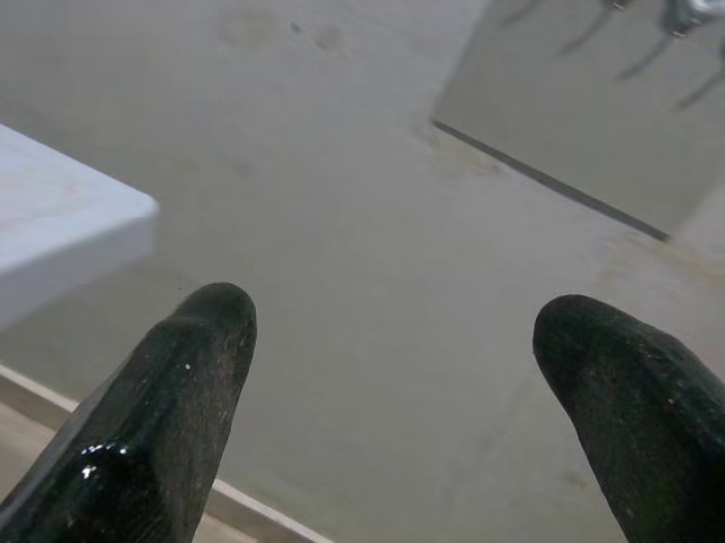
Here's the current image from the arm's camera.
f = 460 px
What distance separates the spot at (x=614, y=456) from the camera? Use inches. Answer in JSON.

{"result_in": 3}

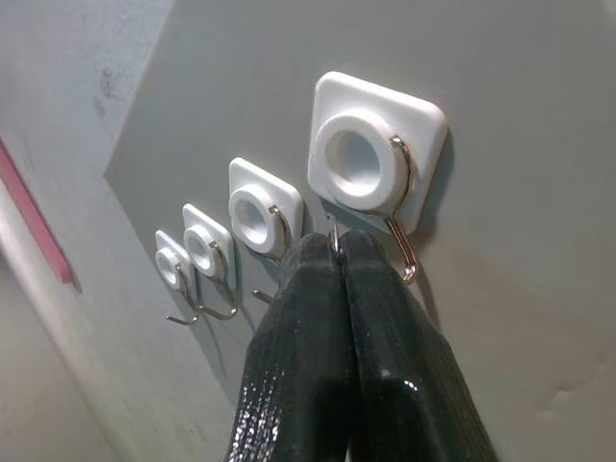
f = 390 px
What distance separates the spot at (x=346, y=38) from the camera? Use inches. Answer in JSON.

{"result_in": 4}

